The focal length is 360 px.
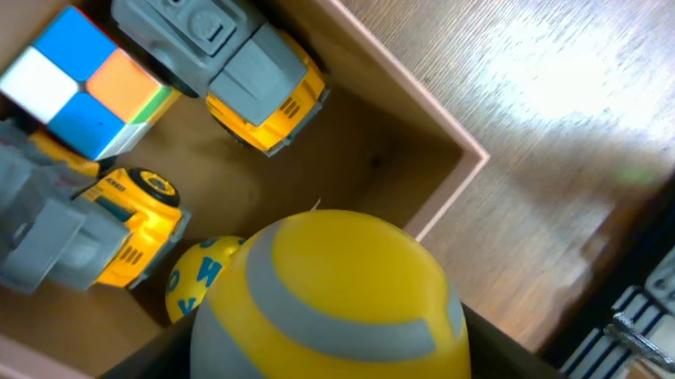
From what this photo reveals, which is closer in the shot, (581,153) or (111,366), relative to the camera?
(111,366)

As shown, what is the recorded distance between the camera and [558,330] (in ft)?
1.06

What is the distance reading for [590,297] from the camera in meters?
0.32

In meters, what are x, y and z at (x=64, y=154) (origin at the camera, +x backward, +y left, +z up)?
(-0.172, 0.133, 0.017)

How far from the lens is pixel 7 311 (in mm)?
146

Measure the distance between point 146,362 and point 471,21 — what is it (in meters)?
0.27

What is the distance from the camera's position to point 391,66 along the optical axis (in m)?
0.14

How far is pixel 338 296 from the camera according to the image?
0.07 m

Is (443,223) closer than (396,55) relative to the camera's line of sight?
No

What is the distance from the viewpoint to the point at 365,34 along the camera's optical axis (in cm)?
13.6

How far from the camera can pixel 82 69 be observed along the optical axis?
0.16 m

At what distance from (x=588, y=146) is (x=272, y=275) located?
12.15 inches

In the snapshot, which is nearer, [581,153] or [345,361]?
[345,361]

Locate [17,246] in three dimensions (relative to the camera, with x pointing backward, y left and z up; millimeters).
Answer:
(-146, 133, -24)

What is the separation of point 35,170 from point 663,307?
0.45 metres

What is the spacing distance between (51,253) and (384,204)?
158mm

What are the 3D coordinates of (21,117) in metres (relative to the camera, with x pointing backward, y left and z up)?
(-0.173, 0.155, 0.035)

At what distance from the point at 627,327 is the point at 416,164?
26.0cm

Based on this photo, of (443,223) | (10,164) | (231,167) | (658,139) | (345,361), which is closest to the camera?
(345,361)

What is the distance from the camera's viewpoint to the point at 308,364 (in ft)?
0.20

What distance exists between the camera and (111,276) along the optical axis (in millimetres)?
183

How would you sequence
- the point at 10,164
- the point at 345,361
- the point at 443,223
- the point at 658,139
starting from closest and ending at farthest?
the point at 345,361 → the point at 10,164 → the point at 443,223 → the point at 658,139

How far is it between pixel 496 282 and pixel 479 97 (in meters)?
0.15
